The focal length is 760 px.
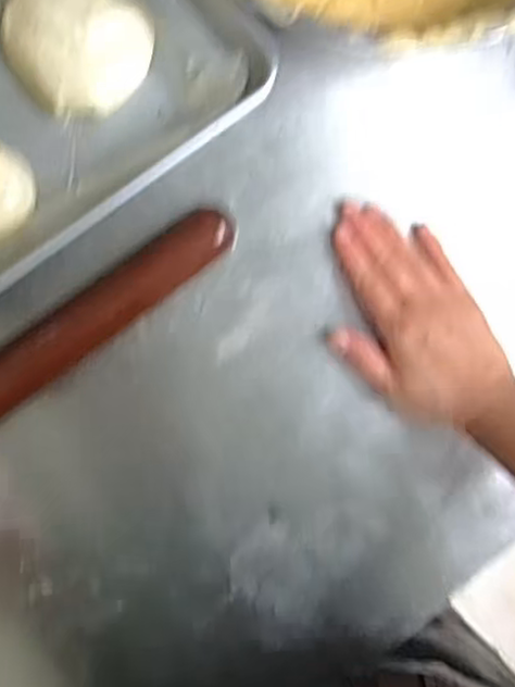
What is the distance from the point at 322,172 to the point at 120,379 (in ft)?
0.69

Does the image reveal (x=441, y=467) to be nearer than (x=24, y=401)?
No

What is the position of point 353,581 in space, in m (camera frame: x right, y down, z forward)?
(0.063, 0.159, 0.546)

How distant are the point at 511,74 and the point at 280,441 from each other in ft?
1.11

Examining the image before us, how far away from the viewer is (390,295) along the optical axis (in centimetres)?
53.4

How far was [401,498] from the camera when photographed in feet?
1.81

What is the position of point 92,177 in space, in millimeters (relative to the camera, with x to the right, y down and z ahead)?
(-117, -118, 518)

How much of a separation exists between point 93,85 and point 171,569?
33.5cm

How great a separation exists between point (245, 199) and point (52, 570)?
28.8cm

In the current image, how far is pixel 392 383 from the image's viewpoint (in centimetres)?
53.0

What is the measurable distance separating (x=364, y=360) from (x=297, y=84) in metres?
0.21

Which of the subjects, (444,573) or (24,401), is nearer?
(24,401)

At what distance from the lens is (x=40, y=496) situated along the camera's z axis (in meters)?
0.52

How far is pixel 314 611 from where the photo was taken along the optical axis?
542 mm

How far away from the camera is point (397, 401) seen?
533 mm

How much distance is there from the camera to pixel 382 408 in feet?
1.80

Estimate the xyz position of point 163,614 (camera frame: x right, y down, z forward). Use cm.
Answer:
(-6.5, 18.0, 52.6)

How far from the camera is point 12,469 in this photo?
0.51 m

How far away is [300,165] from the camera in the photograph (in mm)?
549

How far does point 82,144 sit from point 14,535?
0.28 m
